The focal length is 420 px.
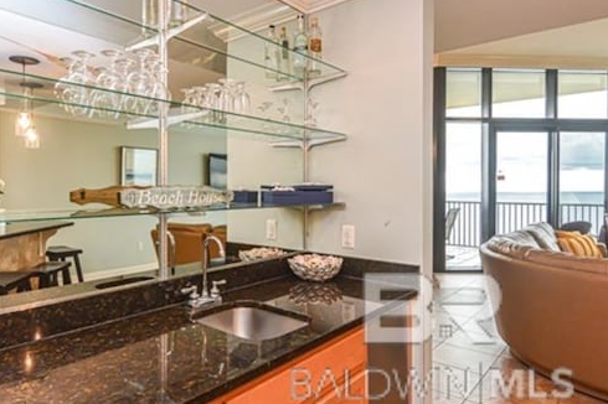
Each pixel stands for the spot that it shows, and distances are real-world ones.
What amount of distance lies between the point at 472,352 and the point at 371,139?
2260 mm

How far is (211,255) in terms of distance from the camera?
2040 mm

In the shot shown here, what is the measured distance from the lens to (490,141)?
6.54 m

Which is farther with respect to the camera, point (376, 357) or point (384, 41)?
point (384, 41)

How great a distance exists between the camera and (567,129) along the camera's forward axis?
664cm

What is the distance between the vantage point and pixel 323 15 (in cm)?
240

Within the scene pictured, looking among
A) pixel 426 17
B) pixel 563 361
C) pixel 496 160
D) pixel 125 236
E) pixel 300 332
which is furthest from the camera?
pixel 496 160

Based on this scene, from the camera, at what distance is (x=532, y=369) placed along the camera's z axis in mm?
3152

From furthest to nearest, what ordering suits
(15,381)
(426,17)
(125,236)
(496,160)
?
(496,160)
(426,17)
(125,236)
(15,381)

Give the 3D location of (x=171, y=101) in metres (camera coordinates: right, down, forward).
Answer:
(-0.54, -0.41, 1.73)

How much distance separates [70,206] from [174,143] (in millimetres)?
519

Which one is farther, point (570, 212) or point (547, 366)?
point (570, 212)

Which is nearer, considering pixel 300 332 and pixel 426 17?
pixel 300 332

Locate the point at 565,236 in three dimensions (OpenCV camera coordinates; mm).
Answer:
(2746, 366, 4591)

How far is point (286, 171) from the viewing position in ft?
8.16

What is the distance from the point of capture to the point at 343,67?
7.54 ft

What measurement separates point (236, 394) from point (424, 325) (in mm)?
1243

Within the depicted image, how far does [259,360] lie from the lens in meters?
1.17

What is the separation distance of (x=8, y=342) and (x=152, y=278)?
55 centimetres

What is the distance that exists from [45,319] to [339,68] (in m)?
1.78

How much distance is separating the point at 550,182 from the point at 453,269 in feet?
6.56

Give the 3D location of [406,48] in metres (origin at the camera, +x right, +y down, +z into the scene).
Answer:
(0.48, -0.72, 2.06)

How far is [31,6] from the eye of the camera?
1.48 metres
